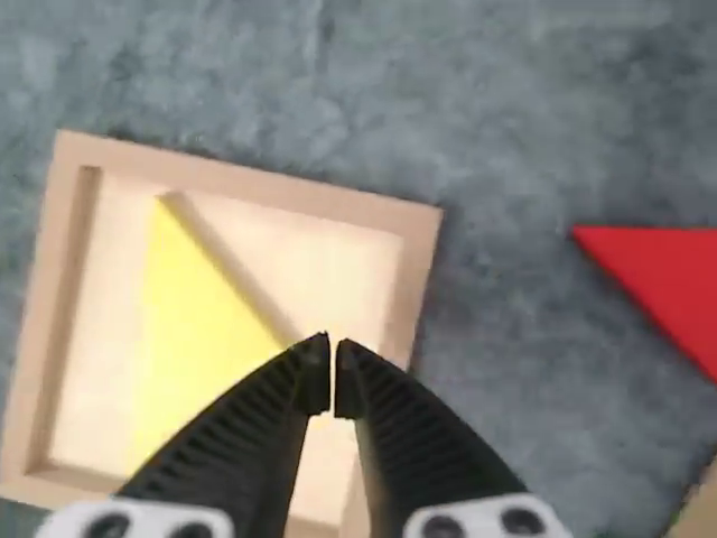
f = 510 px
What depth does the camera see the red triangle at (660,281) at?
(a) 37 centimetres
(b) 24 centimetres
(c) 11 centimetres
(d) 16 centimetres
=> d
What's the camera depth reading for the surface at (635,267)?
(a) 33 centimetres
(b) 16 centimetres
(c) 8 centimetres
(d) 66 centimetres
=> b
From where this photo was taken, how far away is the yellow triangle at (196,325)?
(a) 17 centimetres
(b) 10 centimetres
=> a
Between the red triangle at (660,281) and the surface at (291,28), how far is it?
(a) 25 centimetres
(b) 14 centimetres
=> b
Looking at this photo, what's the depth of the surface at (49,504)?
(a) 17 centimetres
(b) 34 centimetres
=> a
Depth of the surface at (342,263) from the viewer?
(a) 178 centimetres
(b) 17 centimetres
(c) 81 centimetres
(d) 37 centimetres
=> b
